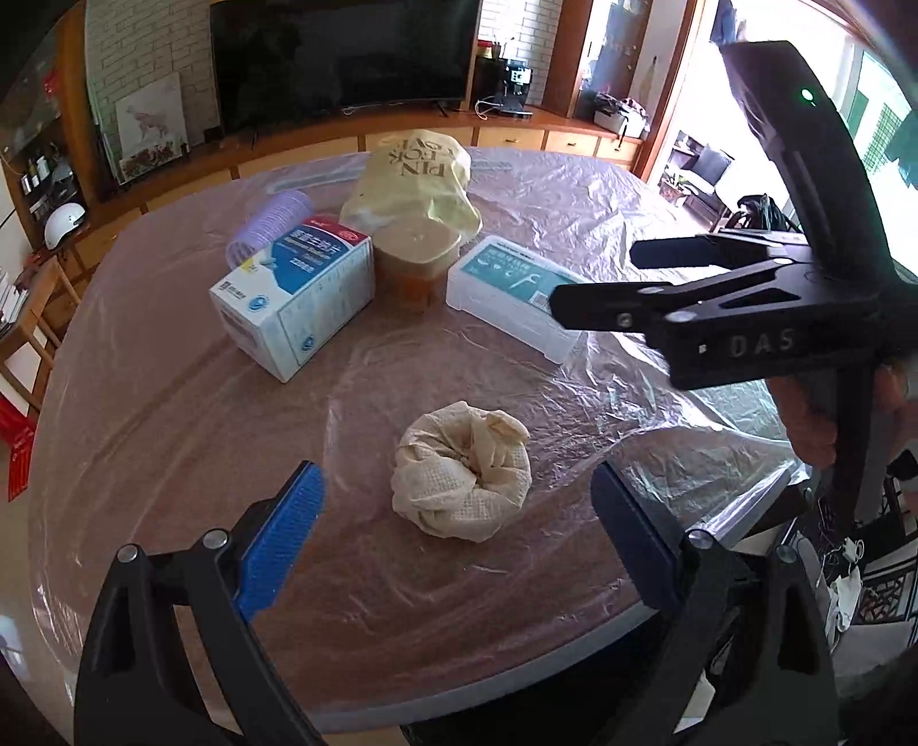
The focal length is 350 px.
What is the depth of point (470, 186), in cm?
29.7
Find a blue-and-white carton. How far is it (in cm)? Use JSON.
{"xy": [292, 299], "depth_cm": 13.7}
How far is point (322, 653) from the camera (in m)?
0.095
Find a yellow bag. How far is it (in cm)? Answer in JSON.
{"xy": [413, 178], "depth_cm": 20.7}
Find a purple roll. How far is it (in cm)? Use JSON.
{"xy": [269, 224], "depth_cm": 18.8}
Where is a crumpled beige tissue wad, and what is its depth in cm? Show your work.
Pixel: (462, 473)
Edges: (394, 455), (529, 488)
Size in pixels = sqrt((529 - 394)^2 + (488 - 455)^2) = 139 px
True size: about 5.1 cm
Depth = focal length * true size / size in pixels = 350 * 5.1 / 139 = 12.8 cm
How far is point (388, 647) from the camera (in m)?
0.101
